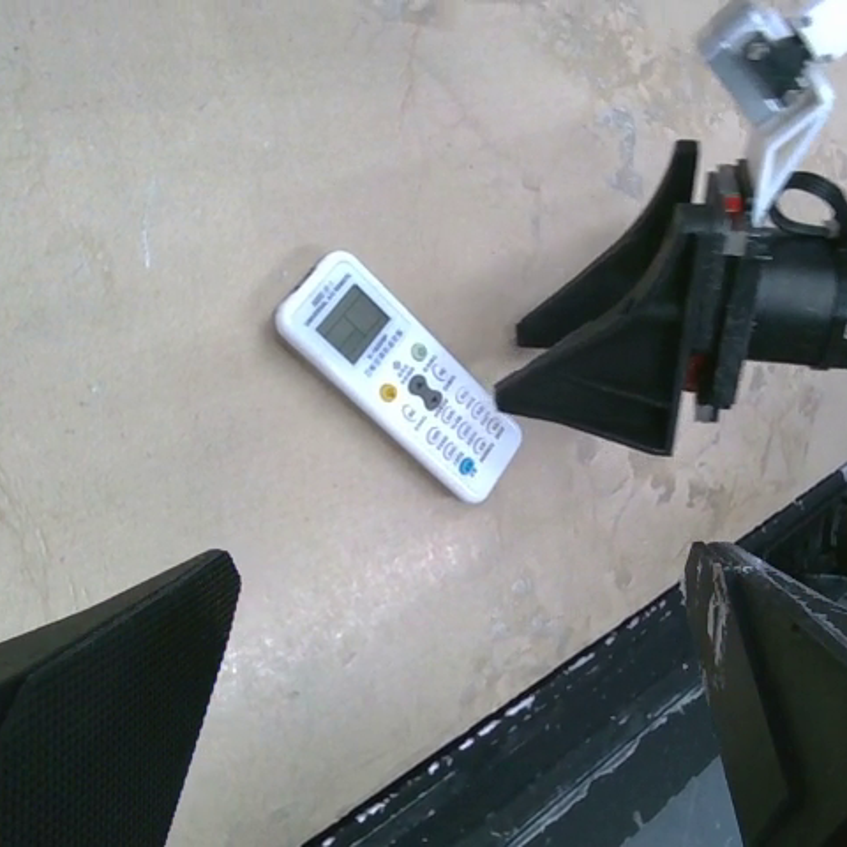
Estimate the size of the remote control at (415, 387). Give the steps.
True span: about 12.8 cm
Edge pixels: (304, 283), (503, 470)
Apparent span = sqrt((503 - 304)^2 + (470 - 283)^2) = 273 px
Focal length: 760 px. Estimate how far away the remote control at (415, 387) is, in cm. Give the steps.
Distance from the camera = focal length * true span / apparent span = 760 * 12.8 / 273 = 35.6 cm
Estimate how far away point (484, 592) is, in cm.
39.3
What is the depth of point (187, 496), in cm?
30.9
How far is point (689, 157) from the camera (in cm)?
32.7
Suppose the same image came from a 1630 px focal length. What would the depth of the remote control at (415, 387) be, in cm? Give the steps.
Distance from the camera = focal length * true span / apparent span = 1630 * 12.8 / 273 = 76.4 cm
